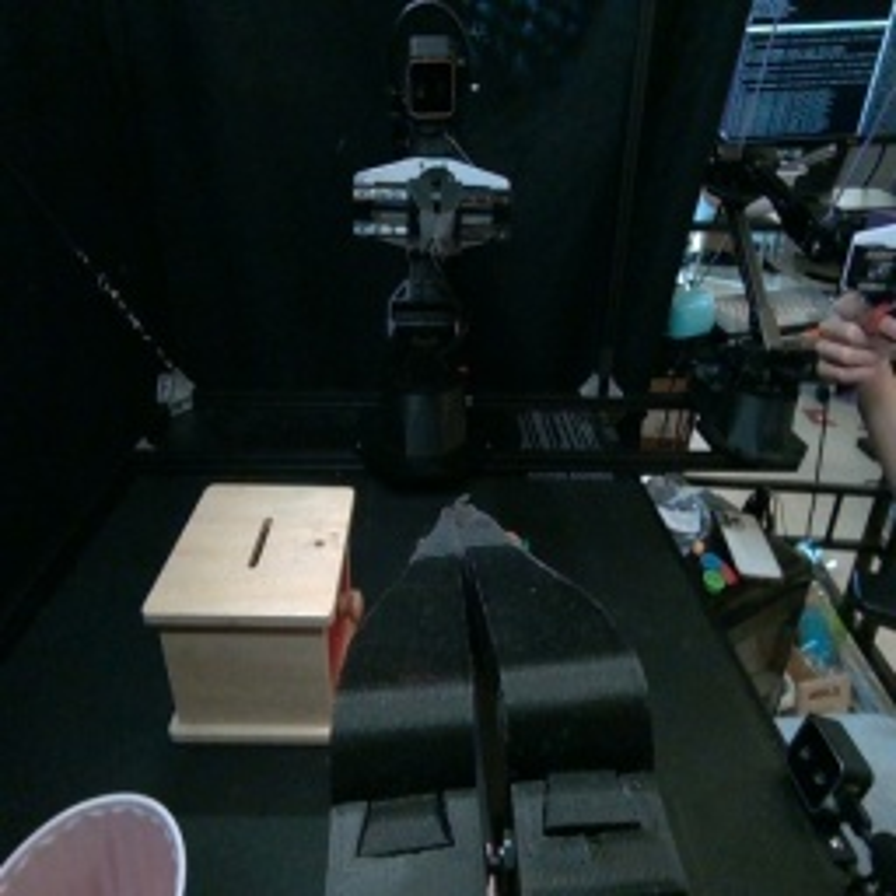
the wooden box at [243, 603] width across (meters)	0.14
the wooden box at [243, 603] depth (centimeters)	42
